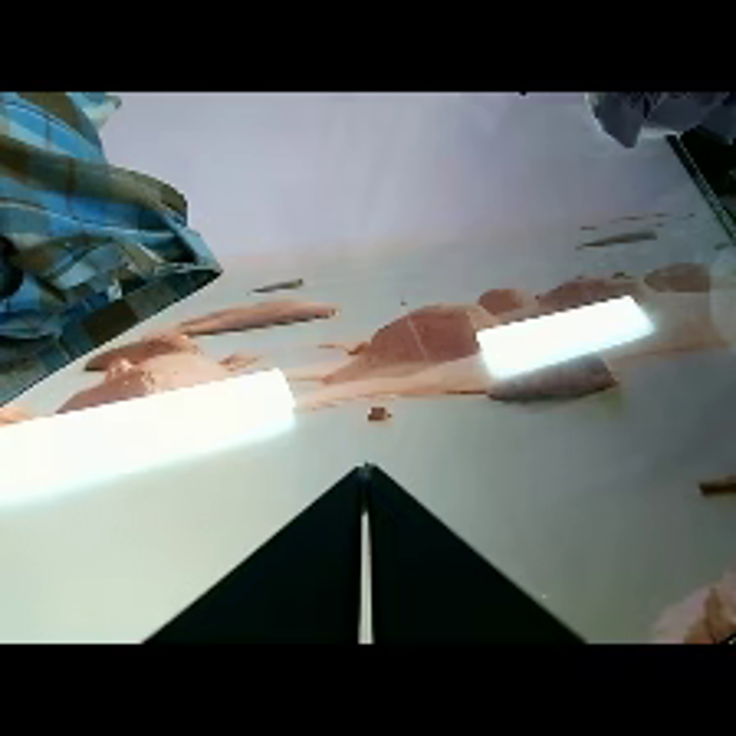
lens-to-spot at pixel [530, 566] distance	28.6 inches
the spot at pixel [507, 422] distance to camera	31.6 inches
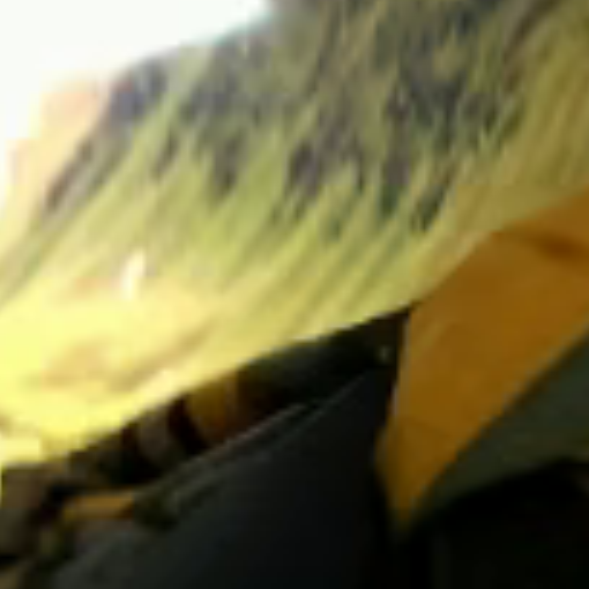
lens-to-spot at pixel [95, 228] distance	24.9 inches
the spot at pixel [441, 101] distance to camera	28.5 inches
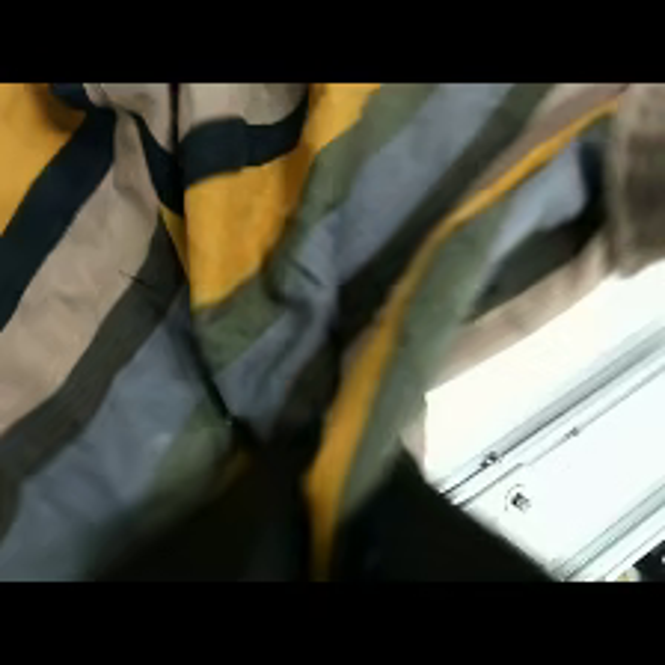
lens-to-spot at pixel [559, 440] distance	16.6 inches
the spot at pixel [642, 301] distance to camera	17.1 inches
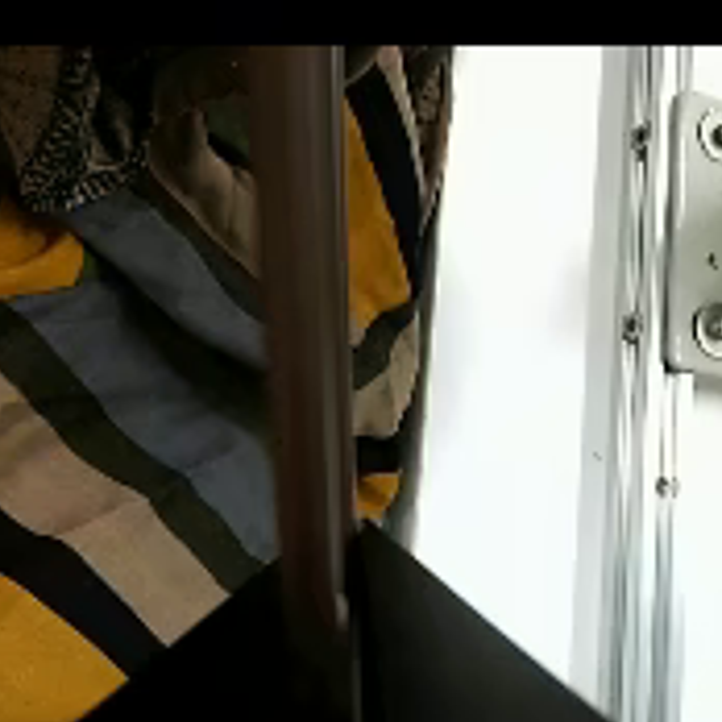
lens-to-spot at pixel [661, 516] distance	12.8 inches
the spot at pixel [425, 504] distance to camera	12.2 inches
